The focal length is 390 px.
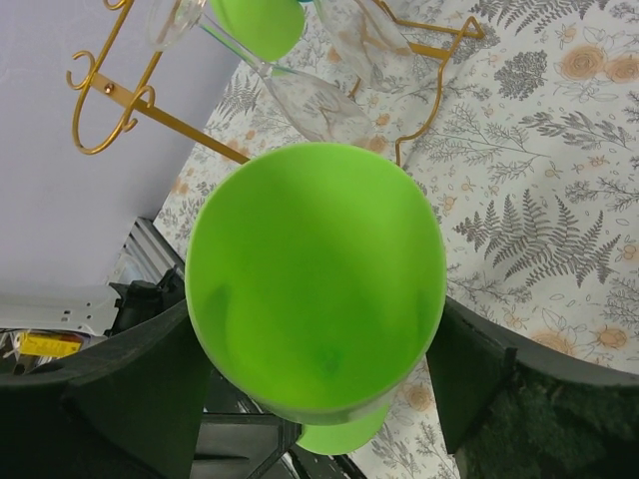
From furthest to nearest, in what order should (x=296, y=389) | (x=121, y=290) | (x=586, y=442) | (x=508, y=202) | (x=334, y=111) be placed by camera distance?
(x=121, y=290), (x=508, y=202), (x=334, y=111), (x=296, y=389), (x=586, y=442)

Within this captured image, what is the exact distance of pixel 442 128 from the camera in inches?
19.64

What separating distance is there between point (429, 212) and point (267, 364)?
8.6 cm

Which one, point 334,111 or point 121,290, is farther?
point 121,290

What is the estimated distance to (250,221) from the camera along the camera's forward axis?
13.7cm

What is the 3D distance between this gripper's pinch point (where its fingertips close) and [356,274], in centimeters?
2.4

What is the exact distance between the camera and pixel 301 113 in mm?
350

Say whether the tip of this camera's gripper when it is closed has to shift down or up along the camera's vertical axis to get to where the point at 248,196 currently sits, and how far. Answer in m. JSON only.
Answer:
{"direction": "up", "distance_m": 0.034}

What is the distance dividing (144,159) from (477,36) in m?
0.674

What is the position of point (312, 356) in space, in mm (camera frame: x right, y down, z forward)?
(-5, 53, 185)

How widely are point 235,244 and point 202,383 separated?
46 mm

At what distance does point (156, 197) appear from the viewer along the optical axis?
89.1 centimetres

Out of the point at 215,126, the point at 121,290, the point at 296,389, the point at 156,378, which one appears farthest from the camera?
the point at 215,126

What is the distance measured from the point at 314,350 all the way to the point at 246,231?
0.077 m

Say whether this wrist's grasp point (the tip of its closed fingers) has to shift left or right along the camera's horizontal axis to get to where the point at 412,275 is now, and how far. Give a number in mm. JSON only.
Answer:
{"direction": "right", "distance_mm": 32}

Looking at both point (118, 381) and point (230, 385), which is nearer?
point (118, 381)

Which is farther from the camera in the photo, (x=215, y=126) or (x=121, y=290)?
(x=215, y=126)

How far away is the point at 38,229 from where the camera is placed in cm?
76.5

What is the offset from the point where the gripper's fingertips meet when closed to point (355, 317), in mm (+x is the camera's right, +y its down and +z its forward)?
(16, 15, 28)

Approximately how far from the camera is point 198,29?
0.768m

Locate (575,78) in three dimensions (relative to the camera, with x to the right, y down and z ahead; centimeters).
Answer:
(27.5, -18.1, 42.1)

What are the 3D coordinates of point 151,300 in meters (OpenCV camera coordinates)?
(-0.269, 0.089, 0.610)

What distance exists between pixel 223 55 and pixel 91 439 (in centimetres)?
89.0

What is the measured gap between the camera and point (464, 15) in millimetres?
519

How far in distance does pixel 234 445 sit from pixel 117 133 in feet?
0.752

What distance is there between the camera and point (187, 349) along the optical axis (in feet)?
0.348

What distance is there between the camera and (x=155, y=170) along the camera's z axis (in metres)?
0.858
